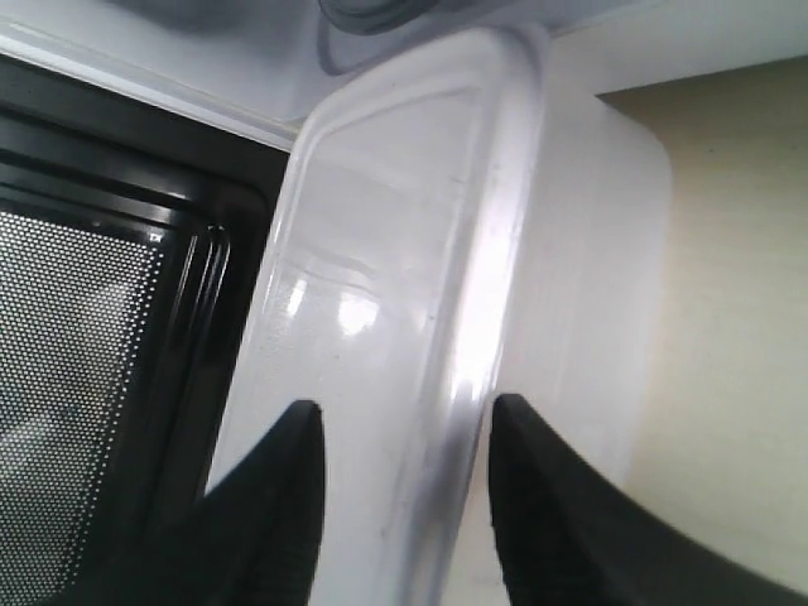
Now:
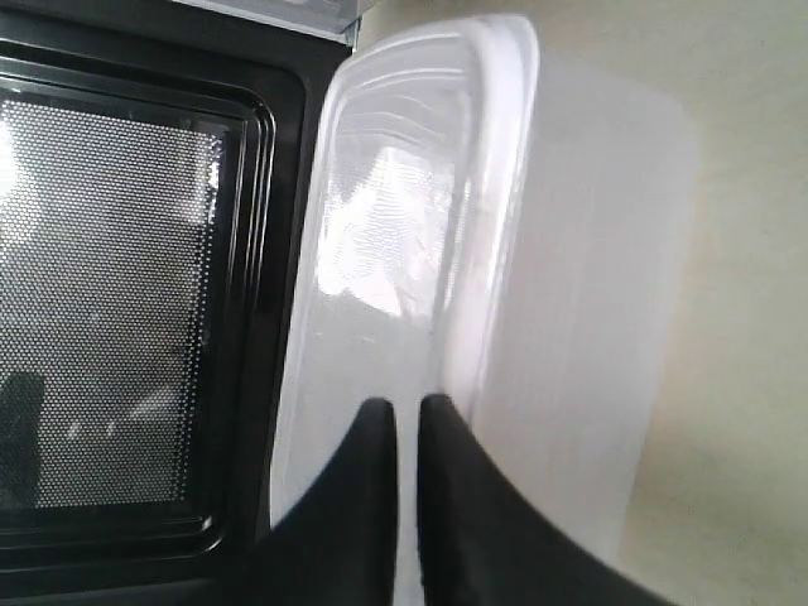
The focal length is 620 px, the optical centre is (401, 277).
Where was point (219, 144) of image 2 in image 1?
[159, 257]
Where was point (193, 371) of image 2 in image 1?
[84, 523]
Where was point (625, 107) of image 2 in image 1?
[685, 410]
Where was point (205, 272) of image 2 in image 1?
[118, 404]
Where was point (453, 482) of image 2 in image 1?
on the gripper
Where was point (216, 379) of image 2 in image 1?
[111, 534]
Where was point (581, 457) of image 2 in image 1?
out of view
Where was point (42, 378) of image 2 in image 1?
out of view
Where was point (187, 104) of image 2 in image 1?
[129, 211]
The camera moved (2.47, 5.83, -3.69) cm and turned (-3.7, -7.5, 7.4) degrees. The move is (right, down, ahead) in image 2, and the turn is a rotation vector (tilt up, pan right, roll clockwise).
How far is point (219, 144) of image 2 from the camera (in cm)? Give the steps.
In image 1: (159, 257)
Lens distortion: small
With the camera's turn undone = (159, 257) rotated by (3.7, 7.5, -7.4) degrees = (245, 244)
Parallax in y = 244 - 144 = 100 px
Pixels from centre = 244 - 277 = -33 px
Depth = (focal length * move down - pixels from centre * move ahead) / parallax = (620 * 5.83 - (-33) * (-3.69)) / 100 = (3614.6 - 121.77) / 100 = 3492.83 / 100 = 34.9 cm
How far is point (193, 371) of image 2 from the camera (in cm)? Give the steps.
In image 1: (84, 523)
Lens distortion: small
With the camera's turn undone = (84, 523) rotated by (3.7, 7.5, -7.4) degrees = (215, 497)
Parallax in y = 497 - 371 = 126 px
Pixels from centre = 497 - 277 = 220 px
Depth = (focal length * move down - pixels from centre * move ahead) / parallax = (620 * 5.83 - 220 * (-3.69)) / 126 = (3614.6 - (-811.8)) / 126 = 4426.4 / 126 = 35.1 cm
